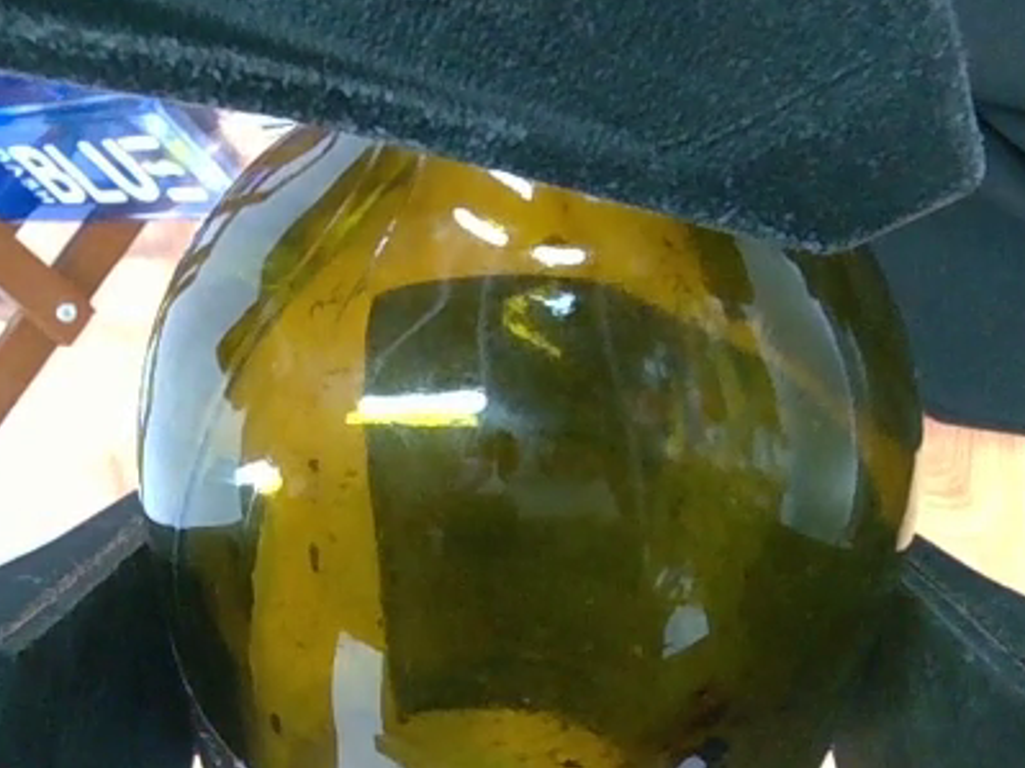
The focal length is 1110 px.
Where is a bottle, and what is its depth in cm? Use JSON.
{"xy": [527, 425], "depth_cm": 8.2}
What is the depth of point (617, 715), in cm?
8.9
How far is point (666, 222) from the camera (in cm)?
8.3
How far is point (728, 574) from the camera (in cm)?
8.6
